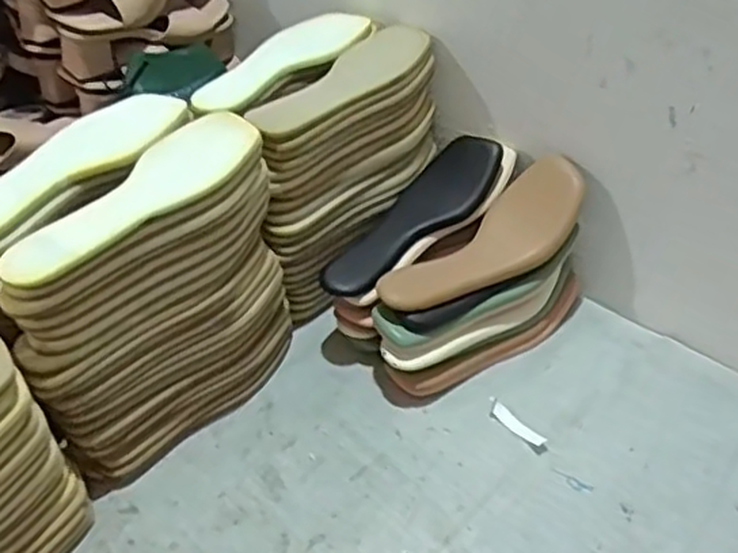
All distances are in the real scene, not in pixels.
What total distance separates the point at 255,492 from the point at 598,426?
31.8 cm

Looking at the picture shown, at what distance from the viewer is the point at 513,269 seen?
748mm

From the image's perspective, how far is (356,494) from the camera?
689 mm

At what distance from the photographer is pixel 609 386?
0.753 m

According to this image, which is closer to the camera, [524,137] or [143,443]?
[143,443]

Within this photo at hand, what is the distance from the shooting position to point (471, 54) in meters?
0.799

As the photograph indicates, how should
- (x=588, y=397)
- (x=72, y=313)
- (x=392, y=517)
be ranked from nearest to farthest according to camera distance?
(x=72, y=313) → (x=392, y=517) → (x=588, y=397)

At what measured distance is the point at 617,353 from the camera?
78.3 cm

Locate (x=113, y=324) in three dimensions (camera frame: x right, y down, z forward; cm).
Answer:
(-20.4, 3.8, 62.4)

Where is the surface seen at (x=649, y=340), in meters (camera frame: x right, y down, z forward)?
(0.284, 0.065, 0.794)

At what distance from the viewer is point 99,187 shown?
64.5cm

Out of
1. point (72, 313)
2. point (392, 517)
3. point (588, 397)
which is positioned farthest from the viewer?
point (588, 397)

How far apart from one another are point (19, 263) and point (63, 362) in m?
0.086

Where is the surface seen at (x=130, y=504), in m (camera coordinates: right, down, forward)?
(-0.208, 0.200, 0.683)

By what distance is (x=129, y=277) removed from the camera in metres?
0.617

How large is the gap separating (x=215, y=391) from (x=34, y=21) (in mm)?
561

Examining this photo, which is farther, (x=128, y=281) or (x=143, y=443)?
(x=143, y=443)

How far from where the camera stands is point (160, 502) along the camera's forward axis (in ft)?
2.243

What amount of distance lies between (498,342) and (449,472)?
0.480ft

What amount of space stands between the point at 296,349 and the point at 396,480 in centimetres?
19.2

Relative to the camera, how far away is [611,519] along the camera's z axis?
0.650 m

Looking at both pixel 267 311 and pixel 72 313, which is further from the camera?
pixel 267 311

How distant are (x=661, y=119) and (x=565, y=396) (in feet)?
0.879
